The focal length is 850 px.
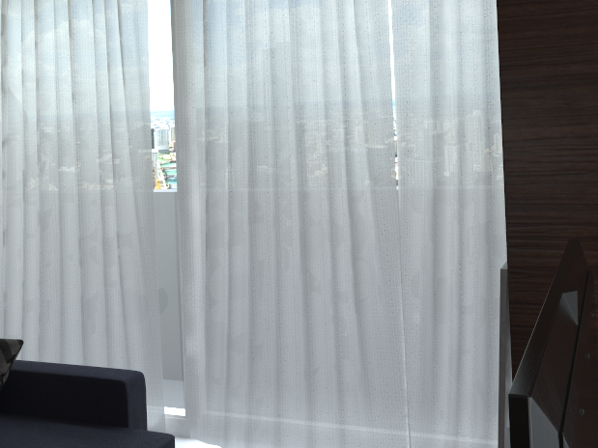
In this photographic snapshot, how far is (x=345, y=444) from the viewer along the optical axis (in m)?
4.13

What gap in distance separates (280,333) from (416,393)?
683mm

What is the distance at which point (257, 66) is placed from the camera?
4.08 m

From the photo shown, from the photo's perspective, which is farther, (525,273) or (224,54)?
(224,54)

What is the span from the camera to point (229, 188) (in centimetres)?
420

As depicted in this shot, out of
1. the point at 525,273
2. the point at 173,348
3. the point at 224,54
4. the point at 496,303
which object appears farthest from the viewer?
the point at 173,348

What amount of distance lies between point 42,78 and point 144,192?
875 millimetres

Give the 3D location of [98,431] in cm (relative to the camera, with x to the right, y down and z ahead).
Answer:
(-86, 88, 372)

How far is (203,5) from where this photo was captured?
13.5 feet

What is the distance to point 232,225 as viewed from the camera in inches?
166

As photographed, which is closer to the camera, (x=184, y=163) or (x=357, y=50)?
(x=357, y=50)

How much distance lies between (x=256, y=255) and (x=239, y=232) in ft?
0.52

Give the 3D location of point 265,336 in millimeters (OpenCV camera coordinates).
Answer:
(-168, 544, 4243)

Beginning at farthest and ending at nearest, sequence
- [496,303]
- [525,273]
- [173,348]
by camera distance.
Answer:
[173,348] > [496,303] > [525,273]

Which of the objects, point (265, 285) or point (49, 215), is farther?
point (49, 215)

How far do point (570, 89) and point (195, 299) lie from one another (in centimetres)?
268

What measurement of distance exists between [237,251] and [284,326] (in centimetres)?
43

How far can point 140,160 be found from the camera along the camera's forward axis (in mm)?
4437

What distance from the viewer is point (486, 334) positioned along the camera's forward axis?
3847mm

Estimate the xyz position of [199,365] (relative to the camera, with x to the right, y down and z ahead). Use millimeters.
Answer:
(-506, 710, 4387)

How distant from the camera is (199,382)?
4.39 metres

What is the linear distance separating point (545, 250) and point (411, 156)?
1.82m

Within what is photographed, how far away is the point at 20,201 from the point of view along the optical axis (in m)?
4.75
